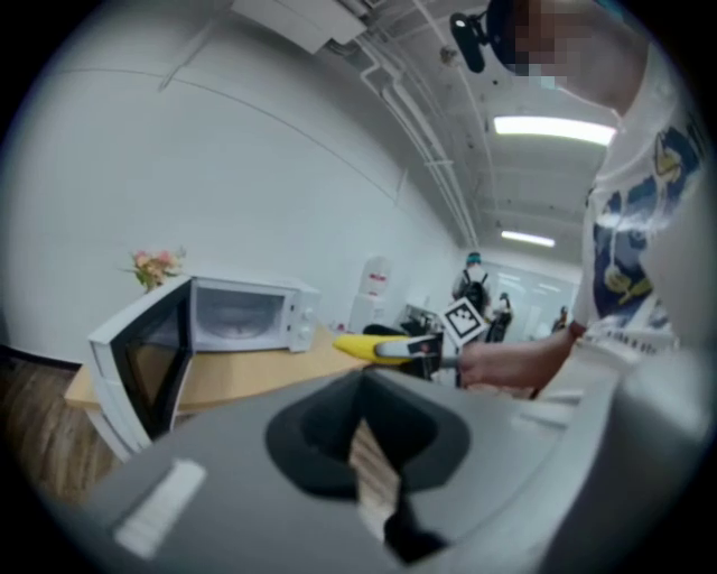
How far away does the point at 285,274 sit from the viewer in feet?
4.407

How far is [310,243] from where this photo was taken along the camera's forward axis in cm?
145.6

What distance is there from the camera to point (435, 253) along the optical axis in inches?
138.75

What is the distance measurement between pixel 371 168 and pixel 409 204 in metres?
0.954

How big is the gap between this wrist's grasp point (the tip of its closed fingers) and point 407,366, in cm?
23.7

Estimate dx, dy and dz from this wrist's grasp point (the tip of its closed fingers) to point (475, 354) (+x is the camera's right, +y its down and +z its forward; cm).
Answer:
(18.3, 6.0, 12.8)

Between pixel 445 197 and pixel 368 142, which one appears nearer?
pixel 368 142

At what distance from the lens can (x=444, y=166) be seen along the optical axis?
1944 mm

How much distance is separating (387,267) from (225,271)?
170.5 centimetres

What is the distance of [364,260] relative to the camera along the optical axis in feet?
6.560

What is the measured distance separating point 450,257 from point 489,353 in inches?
193.48

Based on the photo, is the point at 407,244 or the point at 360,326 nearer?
the point at 360,326

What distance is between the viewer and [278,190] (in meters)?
1.137

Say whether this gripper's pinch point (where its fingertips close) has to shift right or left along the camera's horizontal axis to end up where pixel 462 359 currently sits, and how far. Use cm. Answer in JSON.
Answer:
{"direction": "right", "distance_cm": 15.6}

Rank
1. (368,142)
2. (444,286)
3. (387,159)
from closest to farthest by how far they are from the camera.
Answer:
1. (368,142)
2. (387,159)
3. (444,286)

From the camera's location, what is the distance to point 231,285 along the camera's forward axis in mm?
427

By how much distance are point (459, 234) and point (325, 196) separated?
15.766 ft

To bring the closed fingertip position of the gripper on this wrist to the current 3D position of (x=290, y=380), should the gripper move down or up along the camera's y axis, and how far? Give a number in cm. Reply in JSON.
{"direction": "down", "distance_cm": 23.2}

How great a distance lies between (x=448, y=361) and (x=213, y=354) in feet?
2.110

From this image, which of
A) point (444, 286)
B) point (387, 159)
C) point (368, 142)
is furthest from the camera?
point (444, 286)

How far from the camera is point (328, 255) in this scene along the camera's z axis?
162.3 cm

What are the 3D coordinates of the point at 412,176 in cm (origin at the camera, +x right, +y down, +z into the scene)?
(85.0, -179.1, 240.3)

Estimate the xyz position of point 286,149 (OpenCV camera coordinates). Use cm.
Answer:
(-59.7, -110.4, 107.6)

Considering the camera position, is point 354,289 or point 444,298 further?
point 444,298

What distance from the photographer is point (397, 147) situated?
2.005 meters

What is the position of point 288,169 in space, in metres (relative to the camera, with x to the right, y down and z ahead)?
(-0.578, -0.940, 1.141)

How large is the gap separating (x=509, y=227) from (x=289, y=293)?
584.6 cm
